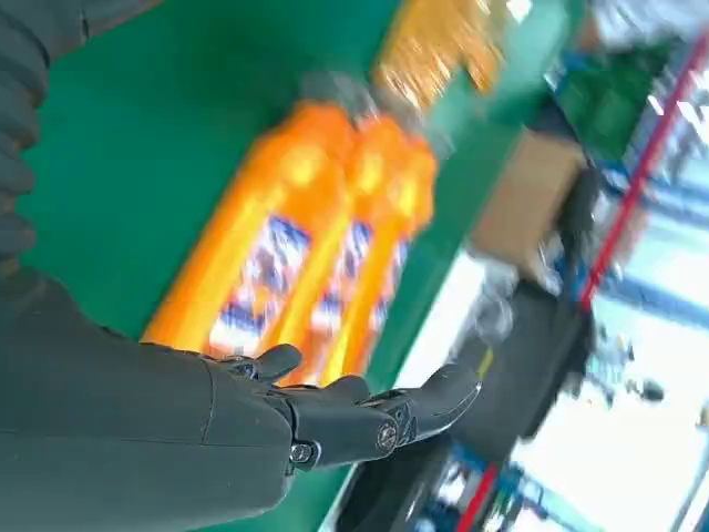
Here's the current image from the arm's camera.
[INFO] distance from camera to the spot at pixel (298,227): 349 millimetres
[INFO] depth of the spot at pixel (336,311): 428 millimetres
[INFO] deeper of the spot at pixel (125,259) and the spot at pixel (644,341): the spot at pixel (644,341)
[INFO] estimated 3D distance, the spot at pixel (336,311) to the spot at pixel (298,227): 107 millimetres
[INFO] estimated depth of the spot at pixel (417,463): 901 millimetres
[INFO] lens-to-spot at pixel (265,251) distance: 332 millimetres
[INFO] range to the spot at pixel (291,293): 371 millimetres
